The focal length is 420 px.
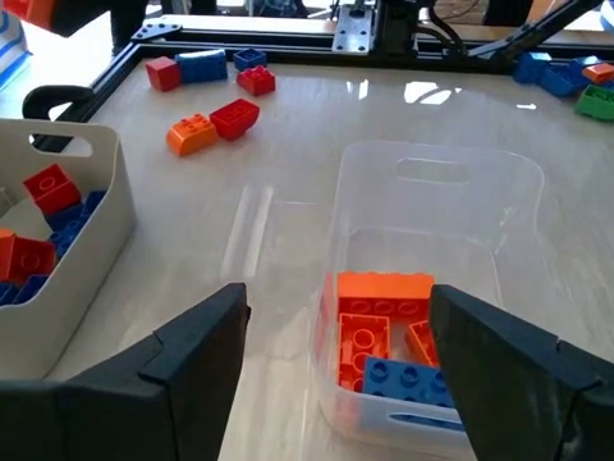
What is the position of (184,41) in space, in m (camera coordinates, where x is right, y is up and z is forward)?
(-0.189, 0.291, 0.630)

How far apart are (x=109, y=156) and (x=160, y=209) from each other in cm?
6.6

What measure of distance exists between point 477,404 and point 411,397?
0.138 metres

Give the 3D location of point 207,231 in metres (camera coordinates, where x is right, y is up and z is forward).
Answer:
(-0.087, -0.001, 0.360)

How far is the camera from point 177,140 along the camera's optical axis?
42.8 centimetres

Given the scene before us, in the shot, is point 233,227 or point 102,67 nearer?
point 233,227

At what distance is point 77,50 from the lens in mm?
2629

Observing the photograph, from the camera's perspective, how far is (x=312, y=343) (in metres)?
0.272

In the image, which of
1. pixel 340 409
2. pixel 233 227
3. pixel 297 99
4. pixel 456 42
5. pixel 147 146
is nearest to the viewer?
pixel 340 409

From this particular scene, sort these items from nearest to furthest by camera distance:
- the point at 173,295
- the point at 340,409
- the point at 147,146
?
the point at 340,409 → the point at 173,295 → the point at 147,146

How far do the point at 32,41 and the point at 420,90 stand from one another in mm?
3167

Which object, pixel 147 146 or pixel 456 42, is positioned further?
pixel 456 42

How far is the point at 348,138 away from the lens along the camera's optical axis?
0.459 m

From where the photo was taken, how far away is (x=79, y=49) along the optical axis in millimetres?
2645

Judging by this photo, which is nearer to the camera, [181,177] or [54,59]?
[181,177]

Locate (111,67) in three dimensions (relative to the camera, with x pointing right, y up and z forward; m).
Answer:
(-0.265, 0.221, 0.548)

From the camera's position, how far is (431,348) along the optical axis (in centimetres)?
25.5

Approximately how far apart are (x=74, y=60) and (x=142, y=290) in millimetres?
2815

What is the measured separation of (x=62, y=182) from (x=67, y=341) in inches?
5.28

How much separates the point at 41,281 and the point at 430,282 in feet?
0.889

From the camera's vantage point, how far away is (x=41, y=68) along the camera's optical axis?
2.464 meters

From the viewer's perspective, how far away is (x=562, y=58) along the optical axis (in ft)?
1.868

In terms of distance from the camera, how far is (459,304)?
9.2 centimetres
